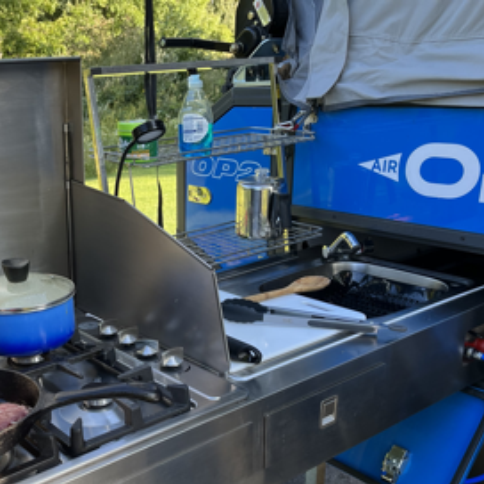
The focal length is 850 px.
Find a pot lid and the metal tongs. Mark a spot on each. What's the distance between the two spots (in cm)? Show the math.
Pot lid: pixel (18, 290), depth ≈ 136.1 cm
Metal tongs: pixel (296, 317), depth ≈ 148.7 cm
Offset in the image plane ≈ 47.2 cm
Depth offset = 148.7 - 136.1 = 12.6 cm
Total distance = √(offset in the image plane² + depth offset²) = √(47.2² + 12.6²) = 48.9 cm
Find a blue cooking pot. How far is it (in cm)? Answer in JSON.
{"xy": [22, 312], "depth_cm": 130.9}
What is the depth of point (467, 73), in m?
1.449
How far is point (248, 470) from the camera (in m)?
1.255
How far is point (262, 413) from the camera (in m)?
1.233
